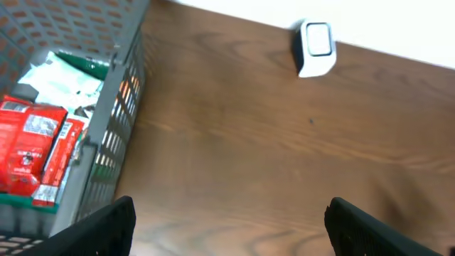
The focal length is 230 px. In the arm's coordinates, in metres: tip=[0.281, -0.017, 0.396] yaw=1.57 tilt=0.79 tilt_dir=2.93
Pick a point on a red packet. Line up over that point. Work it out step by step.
Red packet: at (32, 153)
Where the gripper would land: (188, 203)
Gap right in the picture ≈ -0.261 m
Gap up in the picture ≈ 0.075 m
Picture right, in the arm's axes = (cos(yaw), sin(yaw)) = (cos(1.57), sin(1.57)) = (0.001, 1.000)
Picture up, in the arm's axes = (-sin(yaw), cos(yaw)) = (-1.000, 0.001)
Move = gap right × picture right + gap up × picture up = -0.261 × (0.001, 1.000) + 0.075 × (-1.000, 0.001) = (-0.075, -0.261) m
Target = tip + move = (0.281, -0.017) + (-0.075, -0.261) = (0.206, -0.278) m
Distance to move = √((-0.075)² + (-0.261)²) = 0.272 m
Lined up before moving (within 0.02 m)? 0.272 ≥ 0.02, so no
